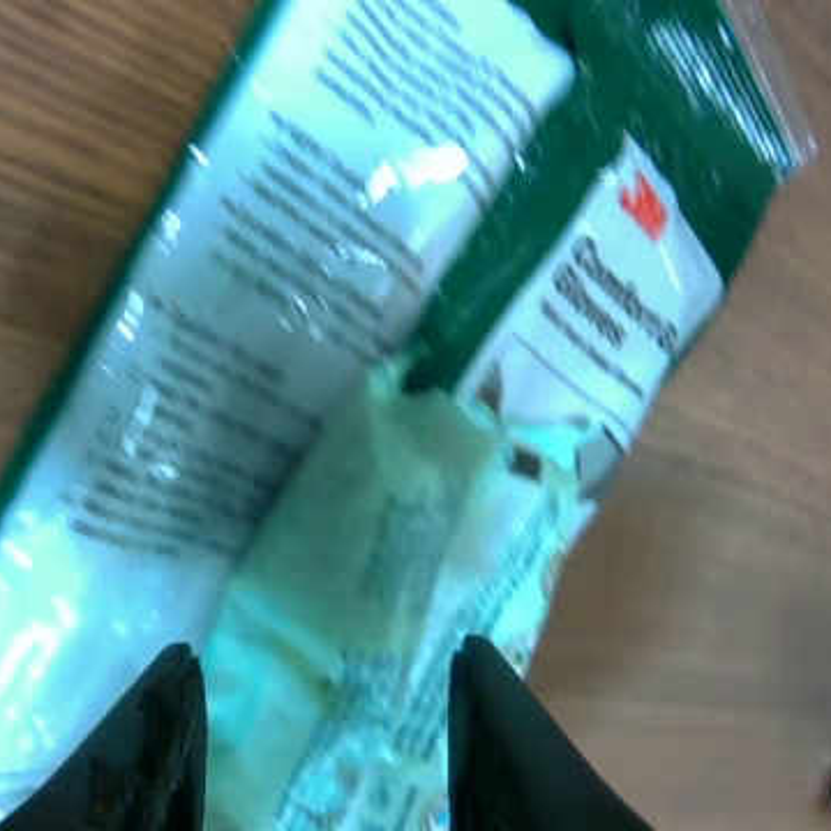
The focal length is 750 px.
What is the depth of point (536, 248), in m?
0.150
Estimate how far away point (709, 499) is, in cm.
22.6
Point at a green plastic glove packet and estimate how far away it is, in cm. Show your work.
Pixel: (416, 128)
Opposite edges: (95, 321), (551, 574)
Span in the image = √((551 − 95)² + (574 − 321)²) = 521 px
Real span ≈ 9.7 cm
Distance from the camera = focal length × real span / span in the image = 750 × 9.7 / 521 = 14.0 cm
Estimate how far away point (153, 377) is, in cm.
12.5
